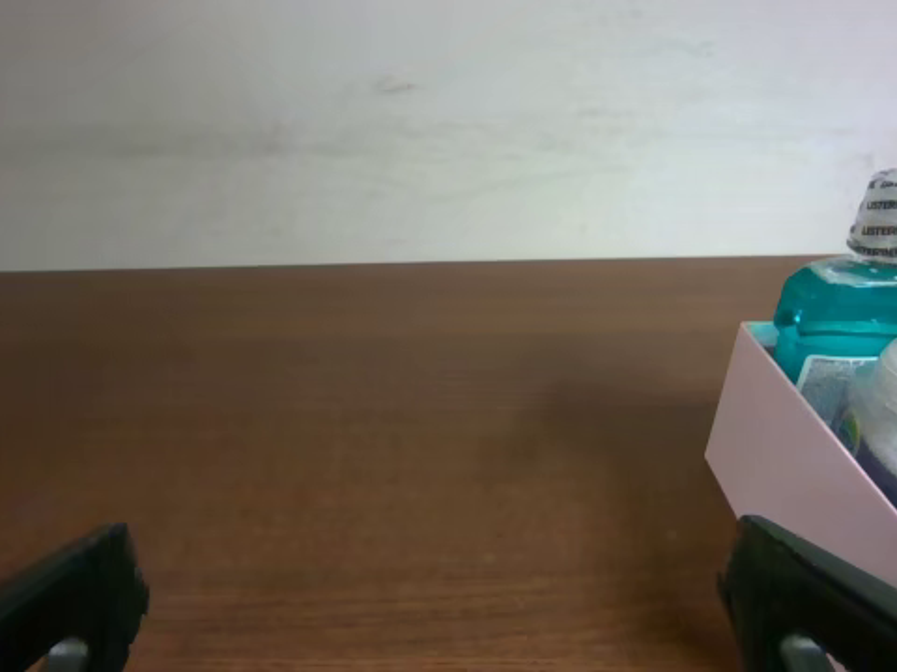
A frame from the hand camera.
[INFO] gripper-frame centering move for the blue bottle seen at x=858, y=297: right by 19 centimetres; down by 3 centimetres
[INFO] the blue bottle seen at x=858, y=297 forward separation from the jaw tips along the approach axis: 18 centimetres
